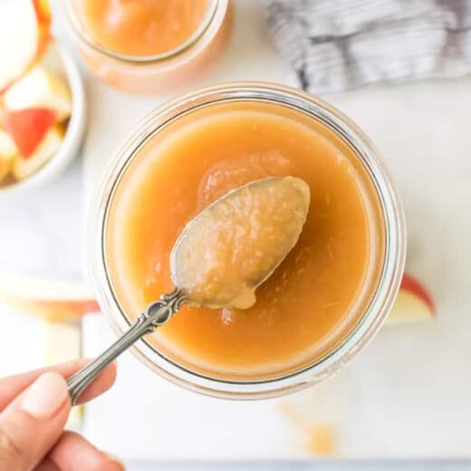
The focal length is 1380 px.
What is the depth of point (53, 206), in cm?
51.0
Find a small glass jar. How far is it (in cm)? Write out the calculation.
Pixel: (379, 226)
Endpoints: (110, 169), (393, 300)
Apparent size = sqrt((393 - 110)**2 + (300 - 169)**2) = 312 px
Real size ~ 10.0 cm
Distance from the camera = focal length * real size / apparent size = 1380 * 10.0 / 312 = 44.2 cm
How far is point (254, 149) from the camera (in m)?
0.440
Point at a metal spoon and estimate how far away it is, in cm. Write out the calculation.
Pixel: (219, 258)
Endpoints: (69, 392), (304, 182)
Apparent size = sqrt((304 - 69)**2 + (392 - 182)**2) = 315 px
Real size ~ 9.6 cm
Distance from the camera = focal length * real size / apparent size = 1380 * 9.6 / 315 = 42.1 cm
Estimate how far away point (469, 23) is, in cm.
48.4
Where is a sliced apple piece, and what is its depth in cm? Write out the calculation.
Pixel: (40, 93)
Endpoints: (6, 90), (70, 97)
Apparent size = sqrt((70 - 6)**2 + (97 - 90)**2) = 64 px
Real size ~ 2.3 cm
Distance from the camera = focal length * real size / apparent size = 1380 * 2.3 / 64 = 49.6 cm
